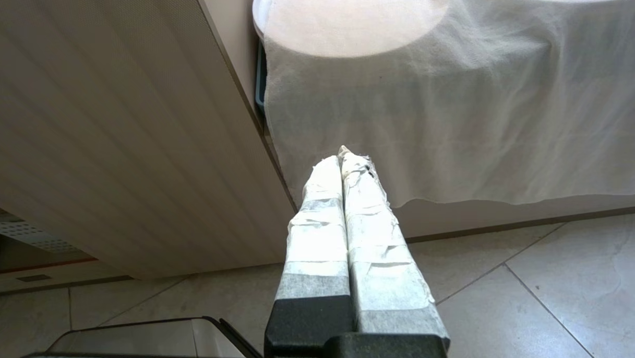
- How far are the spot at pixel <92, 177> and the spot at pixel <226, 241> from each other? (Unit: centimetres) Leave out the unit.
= 24.6
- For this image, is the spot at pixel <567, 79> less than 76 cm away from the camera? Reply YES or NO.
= YES.
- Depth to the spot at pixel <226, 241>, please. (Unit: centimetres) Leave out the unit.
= 60.1
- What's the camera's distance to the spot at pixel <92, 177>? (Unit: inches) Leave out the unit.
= 16.7
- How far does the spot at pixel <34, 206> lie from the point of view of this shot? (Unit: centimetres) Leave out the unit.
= 47.1
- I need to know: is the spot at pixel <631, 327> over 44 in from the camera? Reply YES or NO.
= NO.
